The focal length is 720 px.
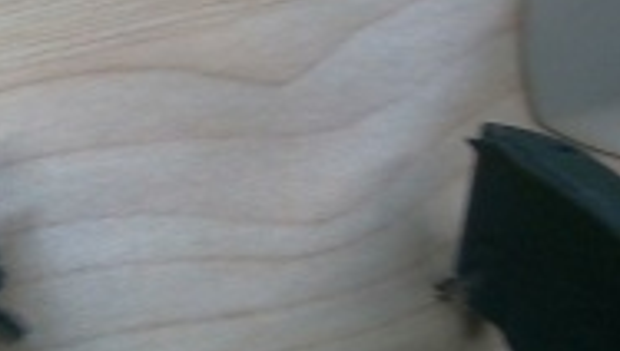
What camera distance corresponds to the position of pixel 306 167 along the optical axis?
11.2cm

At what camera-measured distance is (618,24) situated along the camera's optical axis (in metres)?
0.10

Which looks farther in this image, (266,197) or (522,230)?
(266,197)

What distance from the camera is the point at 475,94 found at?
12.4 cm

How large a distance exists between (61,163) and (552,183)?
66 mm

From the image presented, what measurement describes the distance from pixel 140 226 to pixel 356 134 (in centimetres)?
3.7

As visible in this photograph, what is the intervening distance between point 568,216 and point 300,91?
5.1 cm

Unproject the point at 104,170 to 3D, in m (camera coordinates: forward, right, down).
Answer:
(0.105, -0.031, -0.001)

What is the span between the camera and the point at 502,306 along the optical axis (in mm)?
90

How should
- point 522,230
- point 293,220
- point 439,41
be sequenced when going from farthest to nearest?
point 439,41
point 293,220
point 522,230

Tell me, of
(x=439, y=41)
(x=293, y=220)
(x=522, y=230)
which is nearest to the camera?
(x=522, y=230)

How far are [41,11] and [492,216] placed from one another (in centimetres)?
7.8

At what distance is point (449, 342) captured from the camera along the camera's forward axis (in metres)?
0.10

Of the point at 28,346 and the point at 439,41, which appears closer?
the point at 28,346

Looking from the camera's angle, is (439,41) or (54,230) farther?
(439,41)

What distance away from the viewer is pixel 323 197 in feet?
0.36

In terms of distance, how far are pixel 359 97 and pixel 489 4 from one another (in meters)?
0.03

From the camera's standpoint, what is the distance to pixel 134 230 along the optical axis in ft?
0.34

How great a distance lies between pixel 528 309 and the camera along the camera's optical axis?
84 millimetres

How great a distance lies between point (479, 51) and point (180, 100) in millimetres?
51

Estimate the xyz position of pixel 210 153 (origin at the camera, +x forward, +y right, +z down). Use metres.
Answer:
(0.110, -0.015, -0.003)

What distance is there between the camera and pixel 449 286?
0.11 m

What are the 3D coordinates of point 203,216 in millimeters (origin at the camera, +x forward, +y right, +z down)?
(105, -16, 6)
